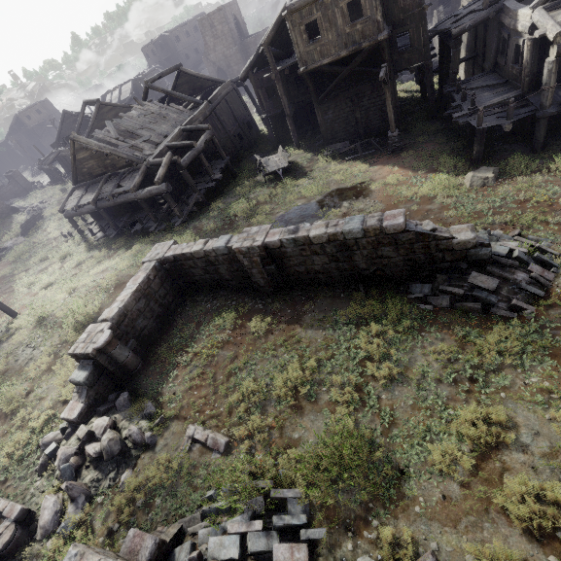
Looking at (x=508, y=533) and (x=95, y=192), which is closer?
(x=508, y=533)

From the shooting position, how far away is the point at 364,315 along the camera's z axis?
1043cm

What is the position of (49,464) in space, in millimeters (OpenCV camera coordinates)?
(-7227, 5730, 9604)

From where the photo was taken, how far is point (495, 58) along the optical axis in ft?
58.3

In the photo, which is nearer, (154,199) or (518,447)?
(518,447)

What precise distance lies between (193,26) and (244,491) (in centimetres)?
7276

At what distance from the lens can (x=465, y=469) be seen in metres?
6.27

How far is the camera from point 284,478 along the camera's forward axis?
23.9ft

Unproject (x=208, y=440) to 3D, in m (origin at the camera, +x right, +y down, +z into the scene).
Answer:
(-1.98, 4.39, 8.49)

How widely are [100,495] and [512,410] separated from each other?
1049cm

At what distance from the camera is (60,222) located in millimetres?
29099

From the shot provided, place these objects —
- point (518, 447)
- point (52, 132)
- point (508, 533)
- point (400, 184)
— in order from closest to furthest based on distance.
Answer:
point (508, 533)
point (518, 447)
point (400, 184)
point (52, 132)

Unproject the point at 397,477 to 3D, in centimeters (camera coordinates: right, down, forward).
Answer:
(251, 425, 675)

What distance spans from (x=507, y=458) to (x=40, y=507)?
11.8 meters

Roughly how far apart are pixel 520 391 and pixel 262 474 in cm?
630

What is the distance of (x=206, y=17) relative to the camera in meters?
42.1

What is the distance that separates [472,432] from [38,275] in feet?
90.0

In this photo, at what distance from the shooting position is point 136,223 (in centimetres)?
2311

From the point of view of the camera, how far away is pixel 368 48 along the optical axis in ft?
58.3

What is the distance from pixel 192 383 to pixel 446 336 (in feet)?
26.4

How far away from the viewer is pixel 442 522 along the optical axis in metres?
5.81

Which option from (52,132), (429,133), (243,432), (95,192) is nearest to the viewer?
(243,432)

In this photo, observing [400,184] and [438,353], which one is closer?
[438,353]
